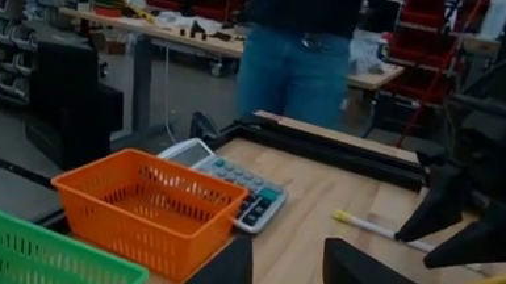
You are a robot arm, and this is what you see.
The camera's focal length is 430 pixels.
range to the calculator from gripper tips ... 43 cm
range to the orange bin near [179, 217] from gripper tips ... 36 cm
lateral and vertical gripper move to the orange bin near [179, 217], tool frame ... 9 cm left / 13 cm down
